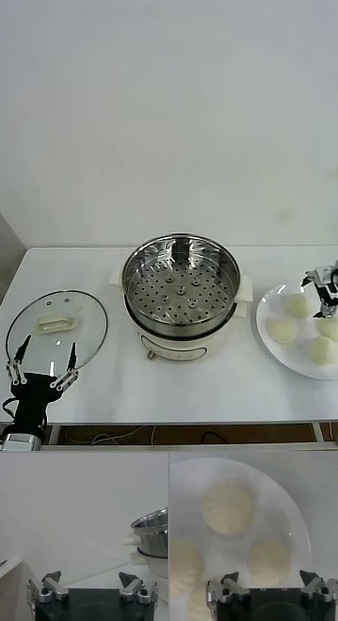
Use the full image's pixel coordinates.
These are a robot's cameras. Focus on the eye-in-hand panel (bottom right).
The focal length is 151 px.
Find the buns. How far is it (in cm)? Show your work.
Location: (227, 508)
Edge pixels: (228, 480), (228, 535)
Apparent size = 535 - 480 = 55 px
True size ≈ 8.8 cm
Depth = focal length * true size / apparent size = 151 * 8.8 / 55 = 24.2 cm
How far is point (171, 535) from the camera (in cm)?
22.4
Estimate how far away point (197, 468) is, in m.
0.215
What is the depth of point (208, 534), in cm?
24.3
